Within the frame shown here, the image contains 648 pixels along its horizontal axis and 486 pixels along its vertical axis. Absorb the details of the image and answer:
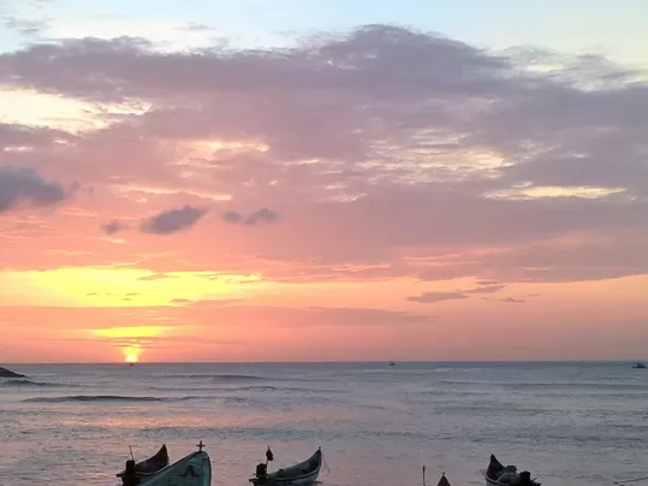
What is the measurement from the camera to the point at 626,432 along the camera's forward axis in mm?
62648

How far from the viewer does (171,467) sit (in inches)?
805

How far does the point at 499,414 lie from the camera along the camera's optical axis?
80.3m

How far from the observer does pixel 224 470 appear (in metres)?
41.9

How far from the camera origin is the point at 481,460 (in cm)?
4635

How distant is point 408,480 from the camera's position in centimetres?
3810

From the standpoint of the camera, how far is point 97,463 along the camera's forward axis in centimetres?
4226

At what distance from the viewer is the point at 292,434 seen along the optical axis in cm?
6174

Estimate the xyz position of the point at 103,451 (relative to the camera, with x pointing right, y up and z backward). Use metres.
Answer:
(-11.34, -10.77, -48.31)

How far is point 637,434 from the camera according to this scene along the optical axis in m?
60.6
